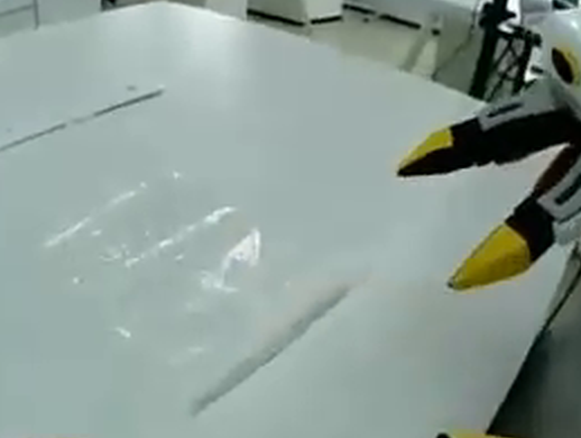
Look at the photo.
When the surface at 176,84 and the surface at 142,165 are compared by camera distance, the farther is the surface at 176,84.
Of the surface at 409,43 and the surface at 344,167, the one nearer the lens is the surface at 344,167.
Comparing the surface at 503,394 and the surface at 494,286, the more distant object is the surface at 494,286.
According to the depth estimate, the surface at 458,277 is 0.26 m from the camera.
